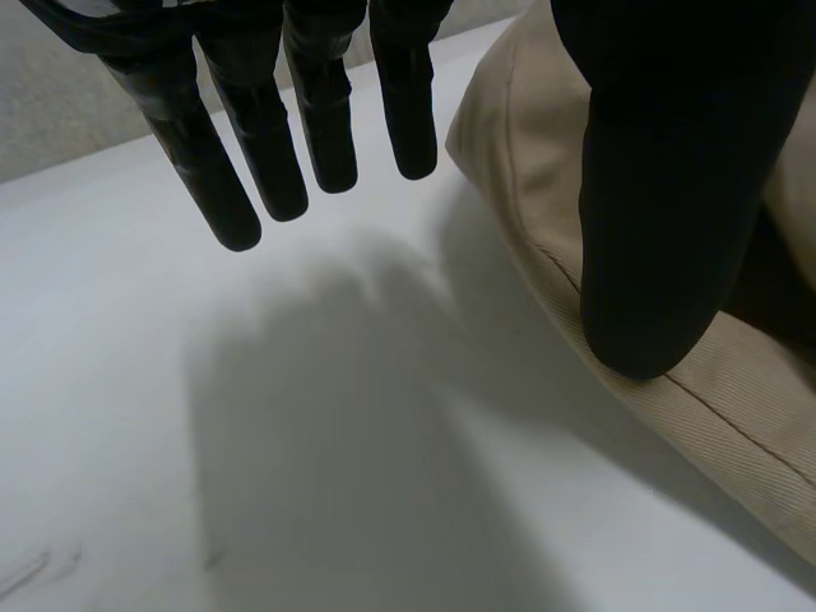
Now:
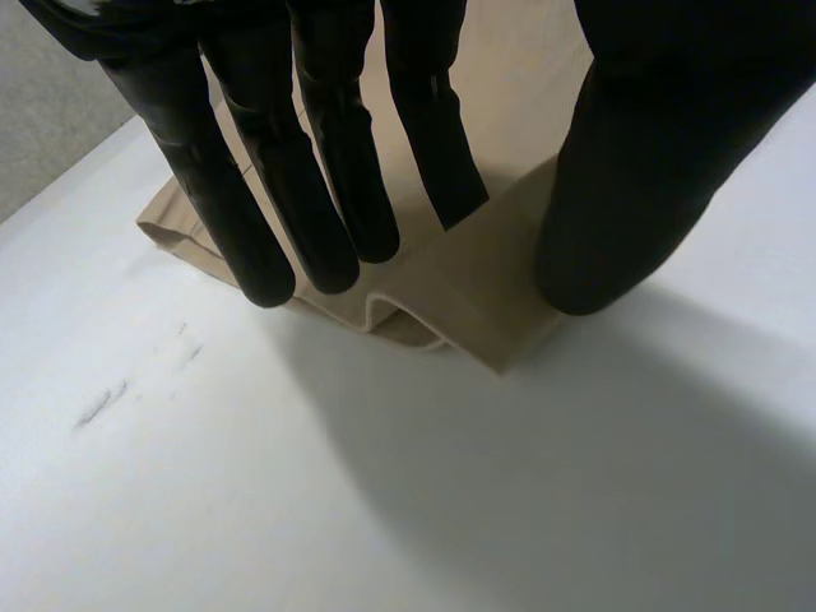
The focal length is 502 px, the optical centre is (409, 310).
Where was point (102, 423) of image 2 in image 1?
out of view
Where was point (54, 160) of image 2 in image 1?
[106, 131]
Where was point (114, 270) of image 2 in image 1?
[127, 314]
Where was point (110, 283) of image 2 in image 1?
[115, 332]
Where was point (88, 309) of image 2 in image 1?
[74, 360]
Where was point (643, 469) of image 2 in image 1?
out of view
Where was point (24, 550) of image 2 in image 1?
out of view
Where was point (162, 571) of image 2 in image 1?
out of view
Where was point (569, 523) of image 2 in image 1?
out of view
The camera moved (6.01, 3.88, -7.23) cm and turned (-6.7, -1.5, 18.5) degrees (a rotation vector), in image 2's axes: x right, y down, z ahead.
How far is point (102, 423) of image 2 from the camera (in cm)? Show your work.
In image 1: out of view, so can't triangulate
Estimated depth ~ 19.8 cm
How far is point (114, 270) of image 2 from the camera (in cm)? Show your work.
In image 1: (127, 314)
Lens distortion: small
Without the rotation = (127, 314) rotated by (6.7, 1.5, -18.5) degrees = (151, 342)
Disparity in y = 342 - 270 = 72 px
Pixels from centre = 342 - 310 = 32 px
Depth = (focal length * move down - pixels from centre * move ahead) / disparity = (502 * 3.88 - 32 * (-7.23)) / 72 = (1947.76 - (-231.36)) / 72 = 2179.12 / 72 = 30.3 cm
